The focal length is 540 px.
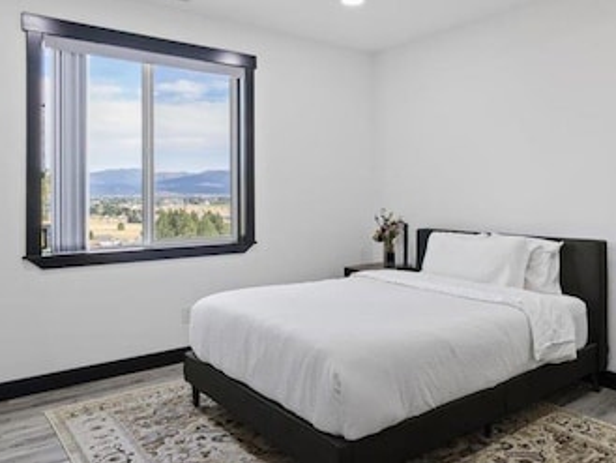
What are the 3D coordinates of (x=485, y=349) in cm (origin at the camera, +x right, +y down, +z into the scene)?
(90, 59, 264)

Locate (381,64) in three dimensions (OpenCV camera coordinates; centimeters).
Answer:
(74, -167, 522)

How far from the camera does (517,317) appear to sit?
2.88 metres

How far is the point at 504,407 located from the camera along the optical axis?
2773mm

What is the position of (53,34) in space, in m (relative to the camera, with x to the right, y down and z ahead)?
(-1.68, -1.32, 3.71)

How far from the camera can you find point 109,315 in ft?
13.2

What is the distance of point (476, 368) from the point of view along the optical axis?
259 cm

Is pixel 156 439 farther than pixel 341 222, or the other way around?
pixel 341 222

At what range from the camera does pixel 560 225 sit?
12.0 ft

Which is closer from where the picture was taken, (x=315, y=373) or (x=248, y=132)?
(x=315, y=373)

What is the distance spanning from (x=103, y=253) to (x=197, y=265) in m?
0.71

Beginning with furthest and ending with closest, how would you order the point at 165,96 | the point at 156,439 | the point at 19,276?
1. the point at 165,96
2. the point at 19,276
3. the point at 156,439

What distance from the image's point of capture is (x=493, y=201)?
4.13m

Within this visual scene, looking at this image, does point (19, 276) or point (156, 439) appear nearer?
point (156, 439)

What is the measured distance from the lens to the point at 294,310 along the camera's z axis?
2884mm

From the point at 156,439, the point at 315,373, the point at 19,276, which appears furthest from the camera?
the point at 19,276

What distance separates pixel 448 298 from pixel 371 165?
2.42 m

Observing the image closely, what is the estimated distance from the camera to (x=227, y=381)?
2922mm

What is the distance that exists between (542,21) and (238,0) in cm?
222

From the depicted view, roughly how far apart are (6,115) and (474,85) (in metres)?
3.37

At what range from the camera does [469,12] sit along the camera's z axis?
13.1ft

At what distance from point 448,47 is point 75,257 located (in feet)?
11.0

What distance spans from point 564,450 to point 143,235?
3.28 metres
